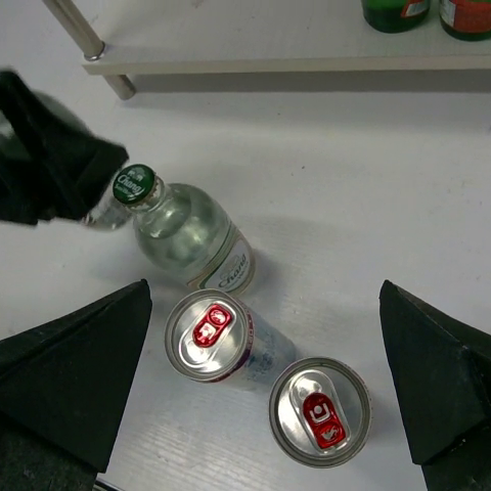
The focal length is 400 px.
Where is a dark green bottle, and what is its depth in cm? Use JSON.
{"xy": [382, 17], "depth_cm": 35.5}
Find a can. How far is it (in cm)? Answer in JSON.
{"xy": [320, 401], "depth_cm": 19.6}
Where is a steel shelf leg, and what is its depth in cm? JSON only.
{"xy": [127, 89], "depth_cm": 50.1}
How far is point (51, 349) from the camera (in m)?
0.087
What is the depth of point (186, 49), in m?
0.423
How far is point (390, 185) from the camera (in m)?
0.379
